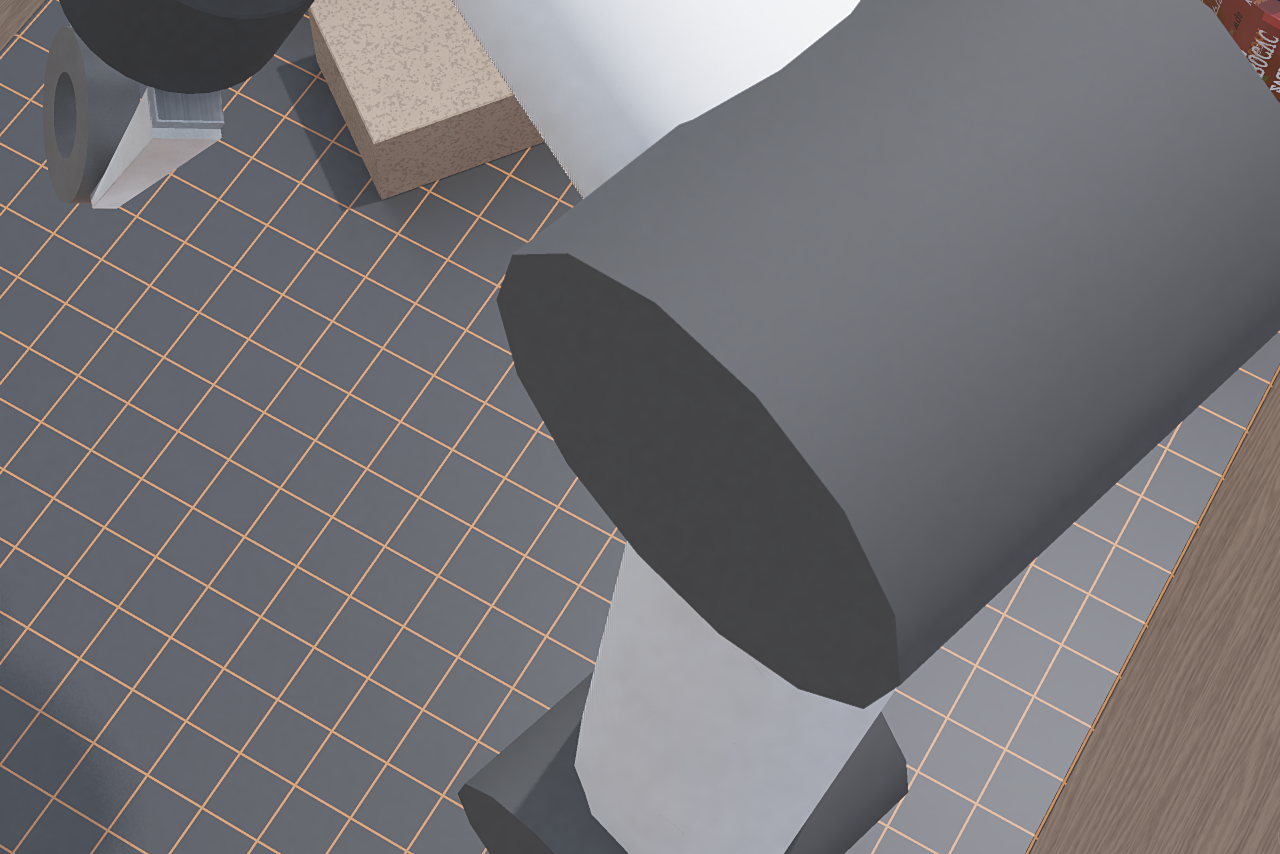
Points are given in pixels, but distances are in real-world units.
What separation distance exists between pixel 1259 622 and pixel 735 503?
1.499m

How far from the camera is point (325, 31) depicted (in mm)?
1120

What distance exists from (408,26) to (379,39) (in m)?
0.016

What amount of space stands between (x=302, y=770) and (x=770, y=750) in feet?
1.421

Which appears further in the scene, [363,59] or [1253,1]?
[363,59]

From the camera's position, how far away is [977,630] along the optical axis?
1038 mm

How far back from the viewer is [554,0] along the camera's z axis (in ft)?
1.553

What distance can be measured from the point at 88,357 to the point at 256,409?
0.086 meters

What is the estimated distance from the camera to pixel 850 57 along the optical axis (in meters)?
0.427

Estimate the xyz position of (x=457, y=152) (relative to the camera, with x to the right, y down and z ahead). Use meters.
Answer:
(-0.089, -0.135, 1.128)

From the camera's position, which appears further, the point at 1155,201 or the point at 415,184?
the point at 415,184

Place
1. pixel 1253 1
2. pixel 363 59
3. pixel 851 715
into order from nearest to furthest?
pixel 851 715 → pixel 1253 1 → pixel 363 59

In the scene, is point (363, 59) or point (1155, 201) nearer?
point (1155, 201)

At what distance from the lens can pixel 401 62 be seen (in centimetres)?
111.3

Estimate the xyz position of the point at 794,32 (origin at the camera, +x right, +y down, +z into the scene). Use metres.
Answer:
(0.030, -0.076, 0.443)

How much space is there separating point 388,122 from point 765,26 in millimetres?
671

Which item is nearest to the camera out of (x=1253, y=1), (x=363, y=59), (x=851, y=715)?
(x=851, y=715)

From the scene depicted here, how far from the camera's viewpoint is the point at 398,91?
3.624ft

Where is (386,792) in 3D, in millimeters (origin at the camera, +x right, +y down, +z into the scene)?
(-110, 158, 997)

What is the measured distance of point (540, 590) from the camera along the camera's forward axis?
41.02 inches

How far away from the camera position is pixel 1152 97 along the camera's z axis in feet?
1.372

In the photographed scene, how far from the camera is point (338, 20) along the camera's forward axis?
44.22 inches

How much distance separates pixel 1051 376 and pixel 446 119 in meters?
0.724
